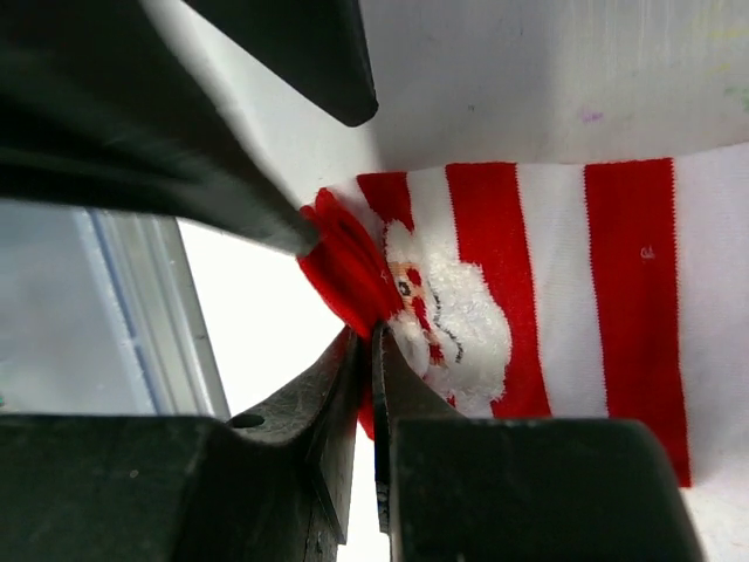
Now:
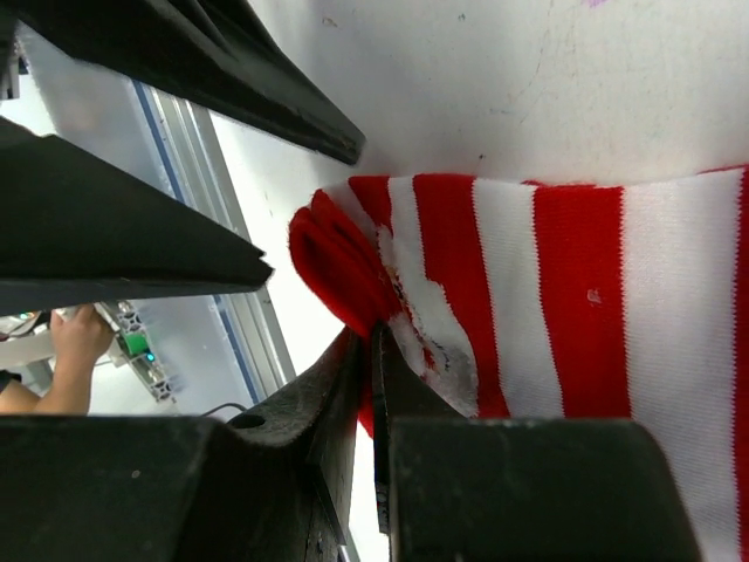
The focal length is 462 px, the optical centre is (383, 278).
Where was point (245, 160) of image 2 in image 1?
hidden
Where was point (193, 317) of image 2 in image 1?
[91, 357]
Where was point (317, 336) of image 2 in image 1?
[266, 372]
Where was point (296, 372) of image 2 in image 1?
[231, 409]
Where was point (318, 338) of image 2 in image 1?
[267, 374]
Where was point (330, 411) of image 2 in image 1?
on the gripper
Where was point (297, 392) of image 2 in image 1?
on the gripper
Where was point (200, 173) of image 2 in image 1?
hidden
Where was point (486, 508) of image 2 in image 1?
on the gripper
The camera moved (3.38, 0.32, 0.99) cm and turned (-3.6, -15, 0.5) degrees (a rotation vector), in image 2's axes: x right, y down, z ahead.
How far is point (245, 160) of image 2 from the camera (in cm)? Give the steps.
Same point in image 1: hidden, so can't triangulate
Estimated depth ≈ 20.4 cm
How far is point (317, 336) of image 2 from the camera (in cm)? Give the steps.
Same point in image 1: (266, 372)
Lens distortion: small
With the camera's turn undone = (266, 372) rotated by (3.6, 15, -0.5) degrees = (391, 340)
Parallax in x = 391 - 317 = 74 px
Pixels from centre = 391 - 383 = 8 px
Depth = (focal length × move right - pixels from centre × move ahead) / parallax = (462 × 3.38 - 8 × 0.99) / 74 = (1561.56 - 7.92) / 74 = 1553.64 / 74 = 21.0 cm
